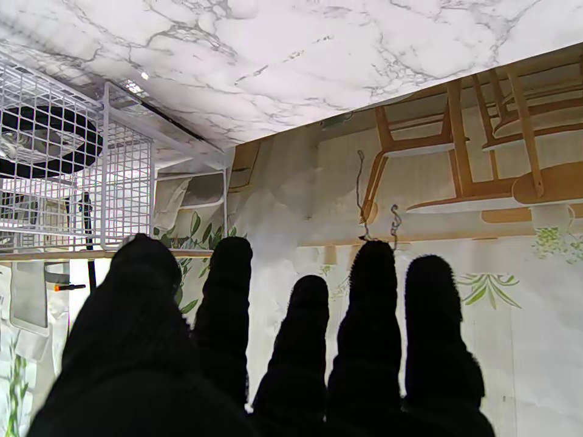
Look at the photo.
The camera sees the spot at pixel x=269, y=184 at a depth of 0.817 meters.
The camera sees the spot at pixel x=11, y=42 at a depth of 0.277 meters.
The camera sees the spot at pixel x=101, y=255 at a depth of 0.320 meters.
